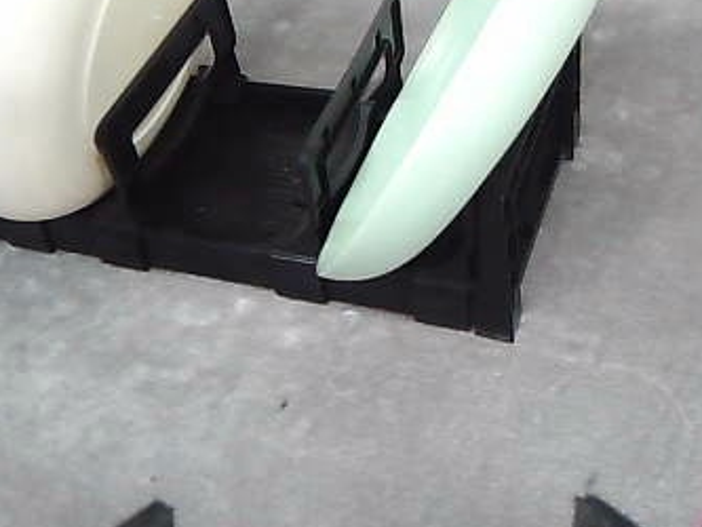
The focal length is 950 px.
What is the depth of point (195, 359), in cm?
38.6
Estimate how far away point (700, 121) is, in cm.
42.7
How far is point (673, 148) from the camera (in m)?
0.42
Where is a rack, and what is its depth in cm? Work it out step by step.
Location: (232, 199)
Edges: (142, 269), (192, 4)
Span in the image = √((192 - 142)² + (269 - 4)²) = 270 px
Actual span ≈ 11.7 cm
Depth = focal length × actual span / span in the image = 950 × 11.7 / 270 = 41.2 cm
